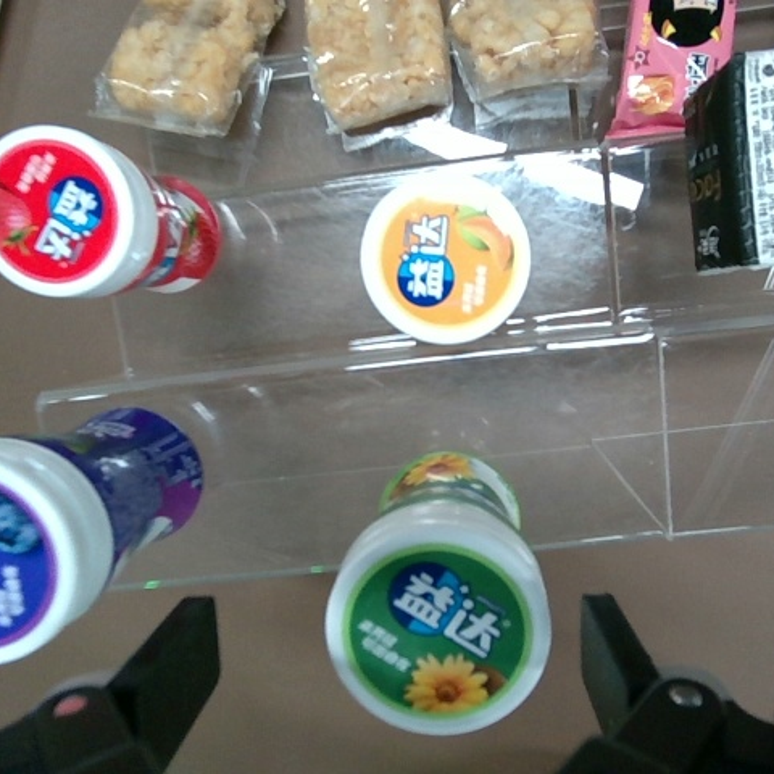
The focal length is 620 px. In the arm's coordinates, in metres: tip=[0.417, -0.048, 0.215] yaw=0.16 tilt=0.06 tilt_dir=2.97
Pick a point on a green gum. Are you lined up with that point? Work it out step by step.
Green gum: pixel (437, 616)
Where the gripper would land: (405, 601)
Gap right in the picture ≈ 0.009 m
Gap up in the picture ≈ 0.000 m
Picture right, in the arm's axes = (cos(yaw), sin(yaw)) = (cos(0.16), sin(0.16)) = (0.987, 0.159)
Picture up, in the arm's axes = (-sin(yaw), cos(yaw)) = (-0.159, 0.987)
Move = gap right · picture right + gap up · picture up = 0.009 · (0.987, 0.159) + 0.000 · (-0.159, 0.987) = (0.009, 0.001) m
New position = tip + move = (0.417, -0.048) + (0.009, 0.001) = (0.426, -0.047) m
Distance to move = √(0.009² + 0.001²) = 0.009 m
Lined up (within 0.02 m)? 0.009 < 0.02, so yes
